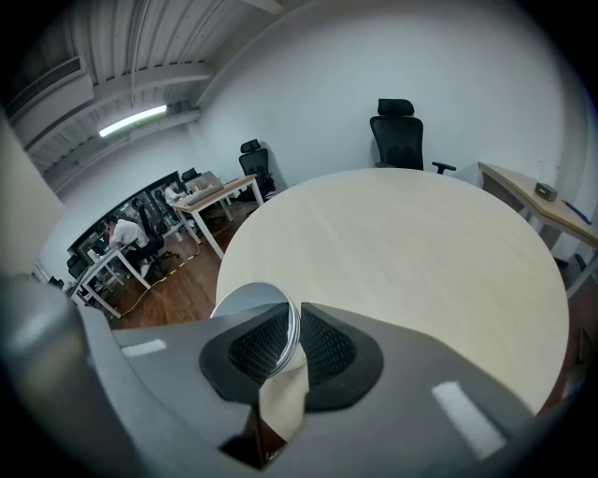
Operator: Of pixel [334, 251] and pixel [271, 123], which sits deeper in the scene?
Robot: pixel [271, 123]
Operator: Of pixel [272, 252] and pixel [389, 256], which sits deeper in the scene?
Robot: pixel [272, 252]
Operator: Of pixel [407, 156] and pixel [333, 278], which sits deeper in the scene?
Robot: pixel [407, 156]
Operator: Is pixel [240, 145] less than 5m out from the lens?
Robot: yes
